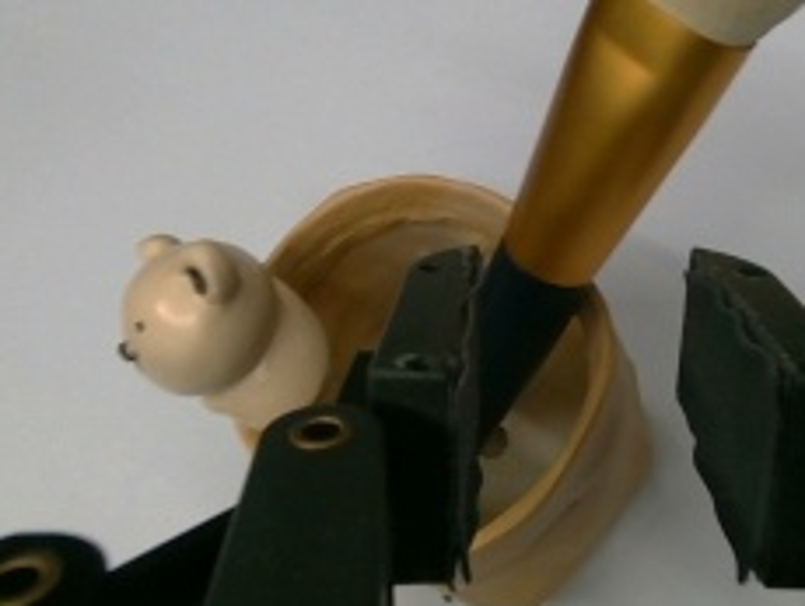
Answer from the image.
<question>Jaw opening for the bear at pixel <201, 320>, in inches? Roughly is fine. Return JSON.</question>
<answer>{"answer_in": 1}</answer>
<question>Okay, the brush at pixel <631, 110> versus the bear at pixel <201, 320>: which one's closer to the camera? Return JSON.</question>
<answer>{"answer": "brush"}</answer>
<question>Distance of the cup at pixel <589, 478> from the lens, in inches? Roughly is fine. Return JSON.</question>
<answer>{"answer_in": 5}</answer>
